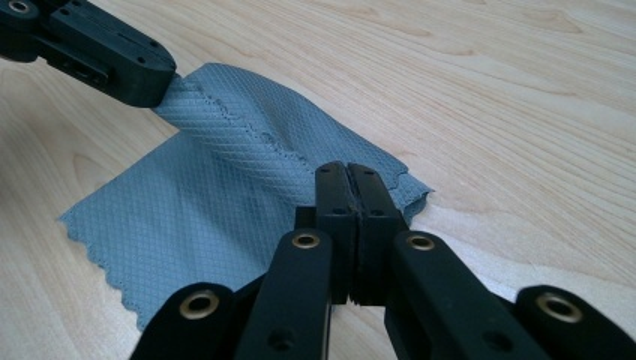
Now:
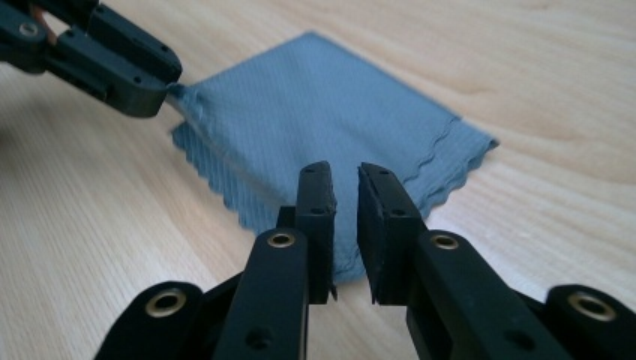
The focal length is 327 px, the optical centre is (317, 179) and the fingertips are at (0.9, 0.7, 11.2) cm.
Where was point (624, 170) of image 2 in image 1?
[532, 248]
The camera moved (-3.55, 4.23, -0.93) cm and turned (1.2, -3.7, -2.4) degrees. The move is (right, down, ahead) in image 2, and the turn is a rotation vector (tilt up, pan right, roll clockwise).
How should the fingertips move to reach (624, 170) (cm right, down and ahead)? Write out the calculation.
In image 1: (532, 248)
Lens distortion: small
Without the rotation = (532, 248) rotated by (-1.2, 3.7, 2.4) degrees = (561, 268)
Parallax in y = 268 - 170 = 98 px
Pixels from centre = 268 - 179 = 89 px
Depth = (focal length × move down - pixels from centre × move ahead) / parallax = (327 × 4.23 - 89 × (-0.93)) / 98 = (1383.21 - (-82.77)) / 98 = 1465.98 / 98 = 15.0 cm
Right of the camera = (x - centre x) × depth / focal length = (624 - 317) × 15.0 / 327 = 14.1 cm
Down from the camera = (y - centre y) × depth / focal length = (170 - 179) × 15.0 / 327 = -0.4 cm
Offset = (right, down, depth) - fingertips = (14.1, -0.4, 15.0) - (0.9, 0.7, 11.2) = (13.2, -1.1, 3.8) cm
Between the fingers? no
